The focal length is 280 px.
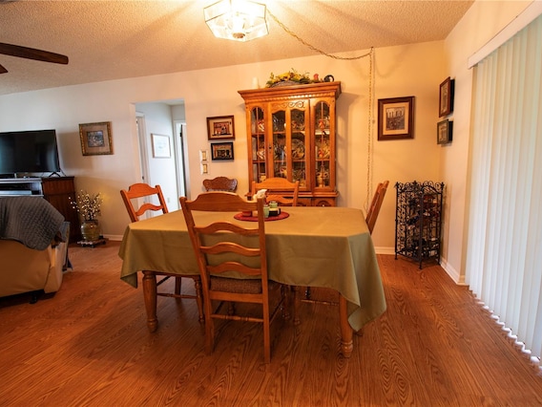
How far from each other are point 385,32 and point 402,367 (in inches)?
114

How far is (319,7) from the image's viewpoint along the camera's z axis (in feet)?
7.58

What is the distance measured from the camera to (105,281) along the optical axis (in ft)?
9.47

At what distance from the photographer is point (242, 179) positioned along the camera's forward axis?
3825 mm

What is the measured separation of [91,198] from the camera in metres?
4.52

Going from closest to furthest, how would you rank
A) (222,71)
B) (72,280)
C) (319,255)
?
(319,255) → (72,280) → (222,71)

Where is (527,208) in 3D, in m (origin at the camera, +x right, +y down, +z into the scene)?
(1.48, 0.03, 1.63)

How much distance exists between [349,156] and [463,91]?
1264 millimetres

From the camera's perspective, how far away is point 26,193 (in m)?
4.12

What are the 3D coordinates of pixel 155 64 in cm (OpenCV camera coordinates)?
(-143, -171, 352)

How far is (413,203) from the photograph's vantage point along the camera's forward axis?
9.93 ft

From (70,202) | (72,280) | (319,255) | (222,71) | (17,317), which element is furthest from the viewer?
(70,202)

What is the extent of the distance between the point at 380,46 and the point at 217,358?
133 inches

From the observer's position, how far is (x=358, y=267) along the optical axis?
1.49 m

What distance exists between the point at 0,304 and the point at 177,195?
11.7 ft

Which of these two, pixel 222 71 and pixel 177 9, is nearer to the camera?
pixel 177 9

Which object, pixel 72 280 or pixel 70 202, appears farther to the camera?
pixel 70 202

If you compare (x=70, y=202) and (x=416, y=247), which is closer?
(x=416, y=247)

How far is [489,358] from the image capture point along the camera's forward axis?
5.18 feet

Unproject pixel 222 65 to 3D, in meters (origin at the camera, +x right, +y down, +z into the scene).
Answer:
(-0.61, -1.75, 3.63)

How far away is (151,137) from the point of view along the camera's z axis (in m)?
4.97

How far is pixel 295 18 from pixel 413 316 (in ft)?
8.52

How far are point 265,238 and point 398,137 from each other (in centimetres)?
246
